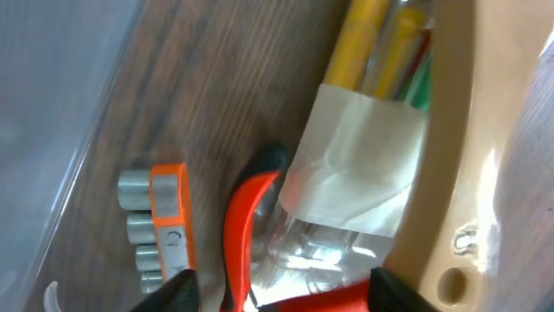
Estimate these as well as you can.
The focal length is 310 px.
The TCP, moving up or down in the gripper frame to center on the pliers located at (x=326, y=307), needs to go 2.4cm down.
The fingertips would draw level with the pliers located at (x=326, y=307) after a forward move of 1.2cm.
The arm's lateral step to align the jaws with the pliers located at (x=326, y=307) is 1.6cm right.
